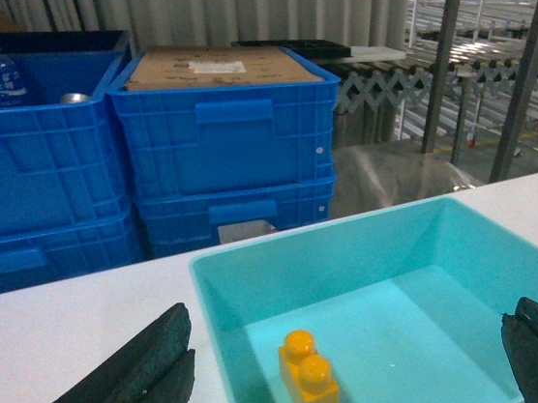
Input: How far is the blue box located at (319, 232) displaced sideways from the gripper fingers (millimetres)? Answer in JSON. Use signs: + is right.
Output: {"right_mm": -8}
Input: How far should I advance the hand so its fingertips are level with the blue box located at (319, 232) (millimetres)? Answer in JSON.
Output: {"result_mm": 286}
